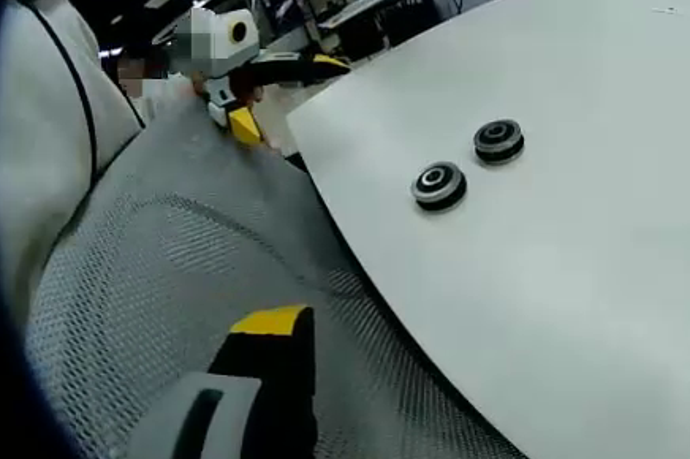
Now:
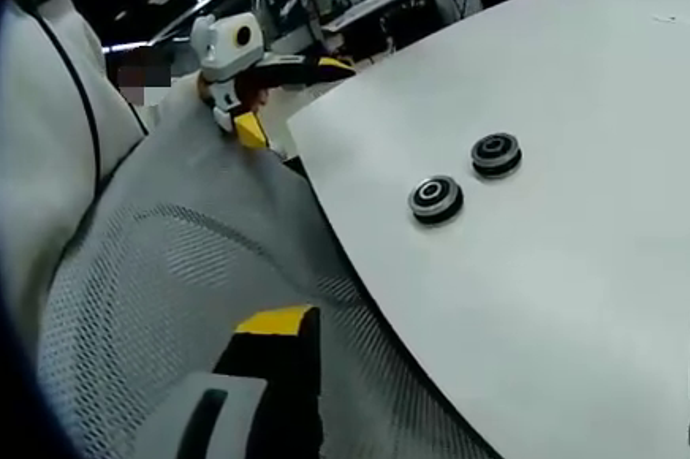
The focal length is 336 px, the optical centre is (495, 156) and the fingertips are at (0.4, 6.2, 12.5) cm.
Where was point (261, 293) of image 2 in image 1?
[261, 282]
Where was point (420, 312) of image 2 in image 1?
[424, 300]
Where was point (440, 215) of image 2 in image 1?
[443, 201]
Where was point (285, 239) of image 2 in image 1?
[285, 231]
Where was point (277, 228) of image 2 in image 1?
[277, 220]
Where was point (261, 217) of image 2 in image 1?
[261, 209]
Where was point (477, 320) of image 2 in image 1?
[483, 306]
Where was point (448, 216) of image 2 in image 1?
[451, 202]
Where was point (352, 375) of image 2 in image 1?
[355, 367]
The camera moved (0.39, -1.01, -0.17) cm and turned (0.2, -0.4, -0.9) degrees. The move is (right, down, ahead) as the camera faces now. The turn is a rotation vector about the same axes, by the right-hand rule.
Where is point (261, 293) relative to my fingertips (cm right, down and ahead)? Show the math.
Same point in image 1: (261, 282)
Lens distortion: too large to triangulate
Depth ≈ 16.8 cm
Right of the camera ≈ -15.4 cm
Down from the camera ≈ 9.1 cm
Offset = (right, down, depth) - fingertips = (-15.4, 9.1, 16.8) - (0.4, 6.2, 12.5) = (-15.8, 2.9, 4.3) cm
Would closing now pinch that exact spot? no
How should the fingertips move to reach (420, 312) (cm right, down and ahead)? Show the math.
Same point in image 1: (424, 300)
Lens distortion: too large to triangulate
Depth ≈ 19.9 cm
Right of the camera ≈ -4.9 cm
Down from the camera ≈ 10.3 cm
Offset = (right, down, depth) - fingertips = (-4.9, 10.3, 19.9) - (0.4, 6.2, 12.5) = (-5.3, 4.1, 7.4) cm
Would closing now pinch that exact spot? no
